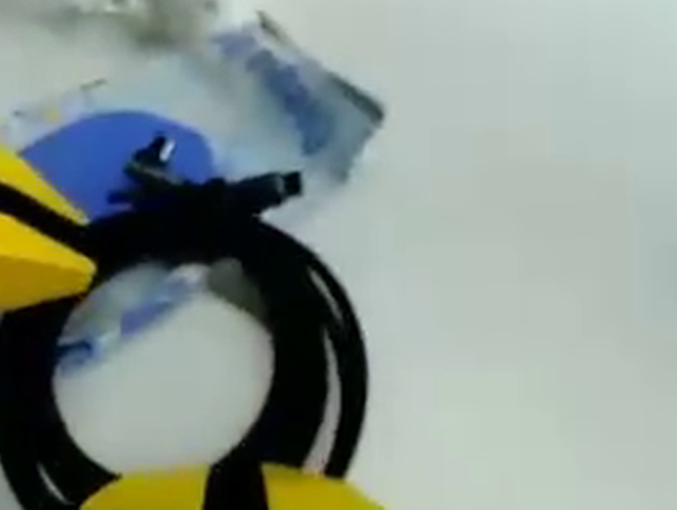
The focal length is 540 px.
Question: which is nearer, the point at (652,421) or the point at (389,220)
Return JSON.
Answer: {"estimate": "point at (652,421)"}

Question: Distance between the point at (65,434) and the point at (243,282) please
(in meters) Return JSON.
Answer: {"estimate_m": 0.072}

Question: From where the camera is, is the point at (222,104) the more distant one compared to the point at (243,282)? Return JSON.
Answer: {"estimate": true}

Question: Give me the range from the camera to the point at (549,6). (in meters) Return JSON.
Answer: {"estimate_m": 0.248}

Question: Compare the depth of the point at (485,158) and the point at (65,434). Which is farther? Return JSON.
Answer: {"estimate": "point at (485,158)"}

